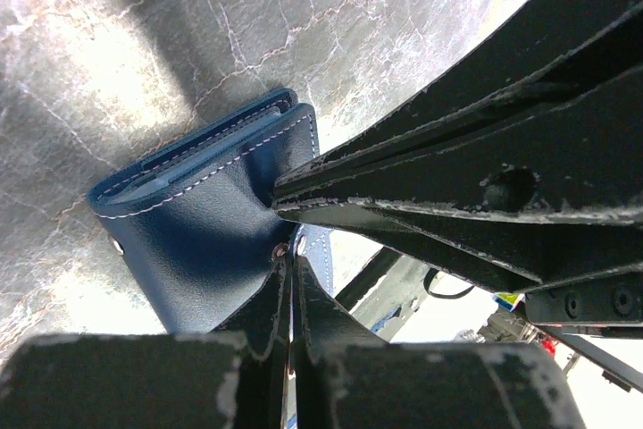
So is the card holder at pixel x=192, y=223 left of the fingers, or right of them?
left
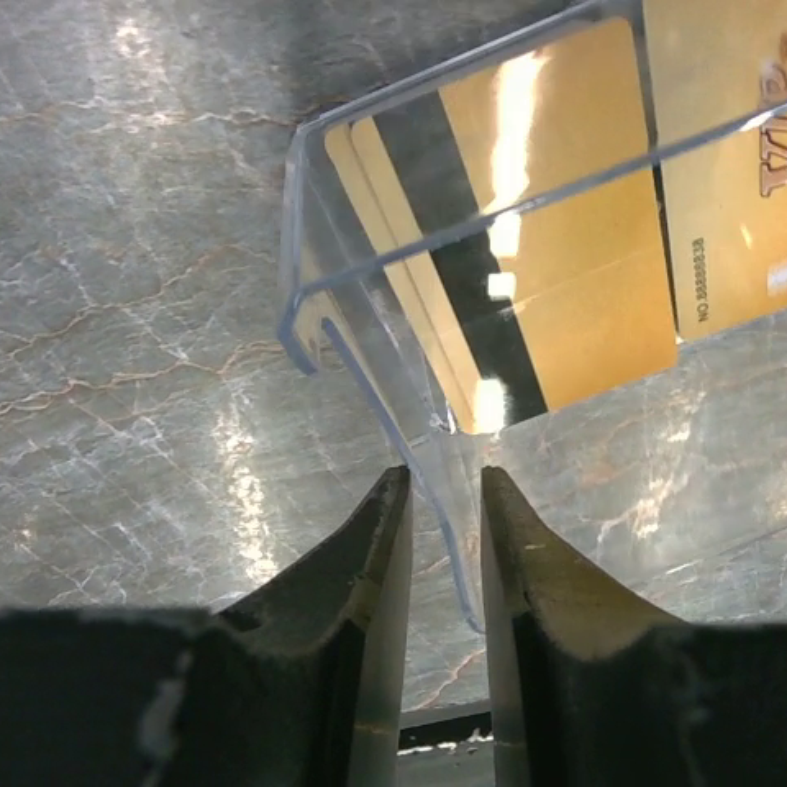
So is the gold card at pixel x=779, y=192 left of the fingers, or right of them?
right
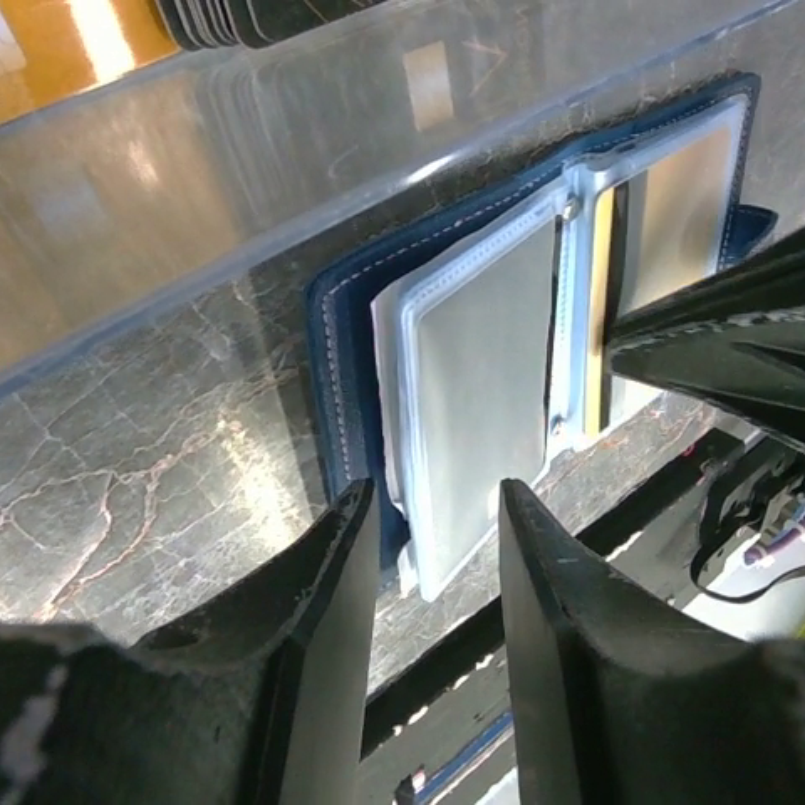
So is the card holder at pixel x=492, y=255 left of the fingers, or right of them?
right
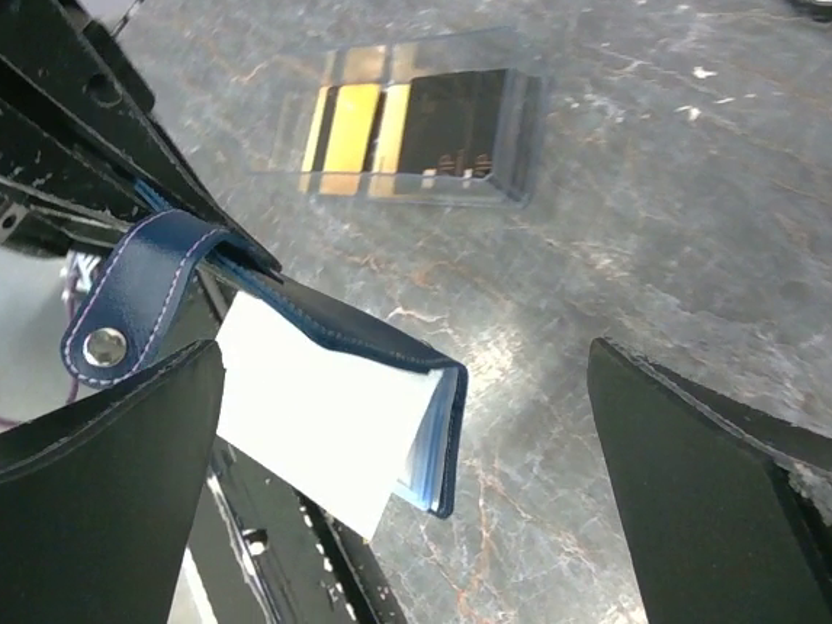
So is the card holder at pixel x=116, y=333 left of the fingers, or right of them?
left
